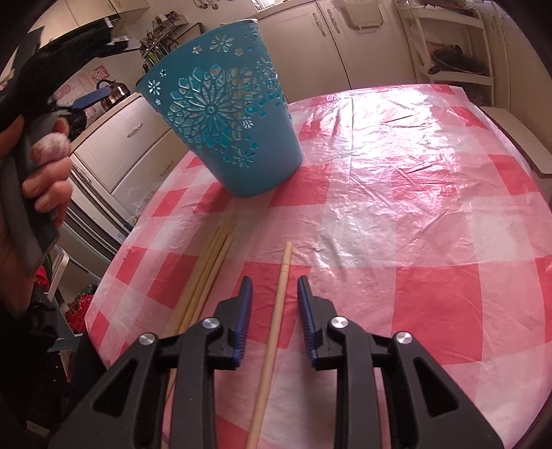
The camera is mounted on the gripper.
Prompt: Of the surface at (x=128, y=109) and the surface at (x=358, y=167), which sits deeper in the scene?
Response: surface at (x=128, y=109)

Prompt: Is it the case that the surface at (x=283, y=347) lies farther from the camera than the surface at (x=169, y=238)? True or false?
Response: false

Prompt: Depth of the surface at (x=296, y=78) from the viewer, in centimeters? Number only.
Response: 92.4

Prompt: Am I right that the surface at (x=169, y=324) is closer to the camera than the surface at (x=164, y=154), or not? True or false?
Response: true

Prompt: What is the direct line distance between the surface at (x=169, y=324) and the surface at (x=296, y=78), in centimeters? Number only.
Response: 120.4

